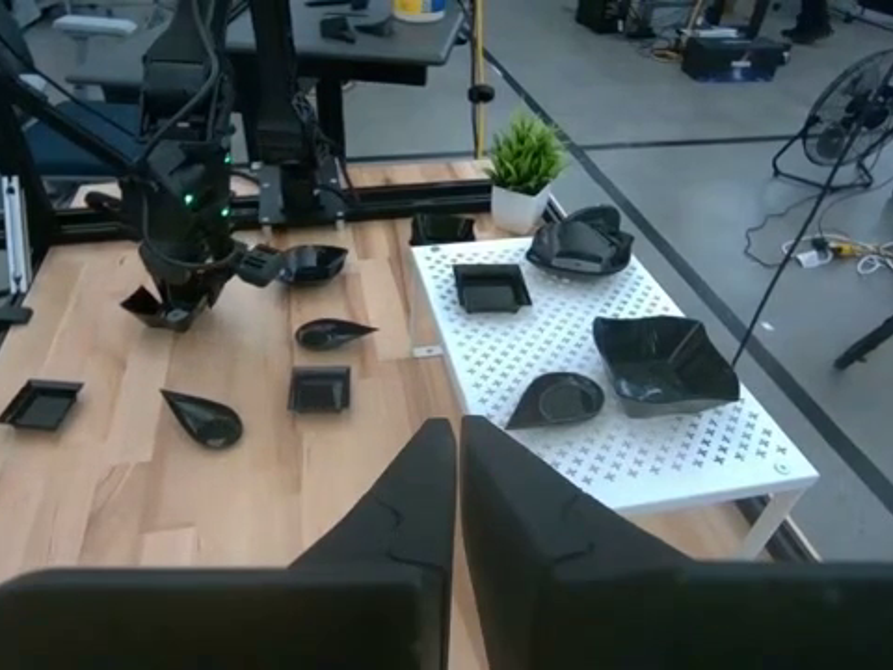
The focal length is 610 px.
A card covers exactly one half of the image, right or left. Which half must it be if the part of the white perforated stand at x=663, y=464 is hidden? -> right
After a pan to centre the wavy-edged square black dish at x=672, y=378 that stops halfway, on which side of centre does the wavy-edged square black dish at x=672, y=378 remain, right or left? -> right
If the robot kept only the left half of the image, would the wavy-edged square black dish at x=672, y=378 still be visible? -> no
